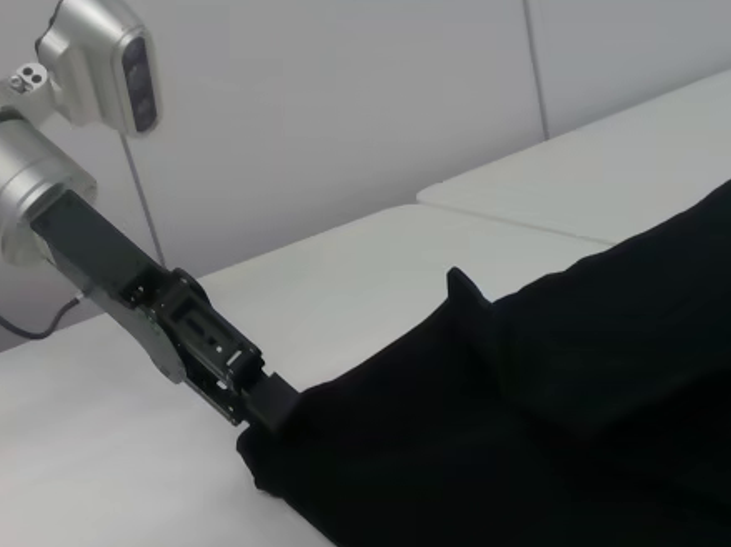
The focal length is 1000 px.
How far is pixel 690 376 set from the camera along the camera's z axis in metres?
0.483

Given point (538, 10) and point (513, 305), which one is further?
point (538, 10)

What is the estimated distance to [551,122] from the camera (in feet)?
3.295

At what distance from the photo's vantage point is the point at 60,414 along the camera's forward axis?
24.46 inches

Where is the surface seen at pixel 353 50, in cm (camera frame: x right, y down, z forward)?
(-1.0, -19.8, 89.1)

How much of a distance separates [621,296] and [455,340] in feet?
0.334

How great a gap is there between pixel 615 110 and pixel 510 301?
1.612 ft

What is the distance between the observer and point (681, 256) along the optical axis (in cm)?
62.8

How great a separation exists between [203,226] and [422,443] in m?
0.439

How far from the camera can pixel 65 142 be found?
0.802 m

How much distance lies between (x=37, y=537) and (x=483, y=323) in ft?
0.866

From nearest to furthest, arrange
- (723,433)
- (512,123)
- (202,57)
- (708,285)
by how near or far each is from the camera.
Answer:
1. (723,433)
2. (708,285)
3. (202,57)
4. (512,123)

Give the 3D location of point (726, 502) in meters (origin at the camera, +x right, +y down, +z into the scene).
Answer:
(0.136, 0.087, 0.387)

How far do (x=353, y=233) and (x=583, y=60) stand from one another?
32.6cm

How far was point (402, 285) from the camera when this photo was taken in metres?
0.701

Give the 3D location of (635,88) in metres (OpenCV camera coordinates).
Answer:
(0.276, -0.189, 1.042)

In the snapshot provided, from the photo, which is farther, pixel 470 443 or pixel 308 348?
pixel 308 348

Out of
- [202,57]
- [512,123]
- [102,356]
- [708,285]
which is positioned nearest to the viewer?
[708,285]

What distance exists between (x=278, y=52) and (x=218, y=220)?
0.153m

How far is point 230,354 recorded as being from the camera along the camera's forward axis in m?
0.468

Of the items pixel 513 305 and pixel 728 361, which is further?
pixel 513 305

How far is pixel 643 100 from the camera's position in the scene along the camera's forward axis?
1051 millimetres

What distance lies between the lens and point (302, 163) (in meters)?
0.894
